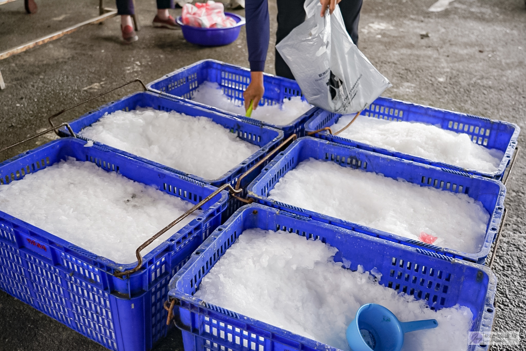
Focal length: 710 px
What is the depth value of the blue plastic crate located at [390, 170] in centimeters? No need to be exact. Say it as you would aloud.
One hundred ninety-six centimetres.

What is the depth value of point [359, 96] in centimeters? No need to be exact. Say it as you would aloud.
Two hundred twelve centimetres.

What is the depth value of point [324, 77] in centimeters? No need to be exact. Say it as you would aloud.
Two hundred nine centimetres.

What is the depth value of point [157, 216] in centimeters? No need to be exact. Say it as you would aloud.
One hundred eighty-one centimetres.

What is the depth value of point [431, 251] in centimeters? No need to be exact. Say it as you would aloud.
One hundred sixty-one centimetres.

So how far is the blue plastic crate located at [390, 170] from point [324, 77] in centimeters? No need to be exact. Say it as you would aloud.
Thirty-five centimetres.

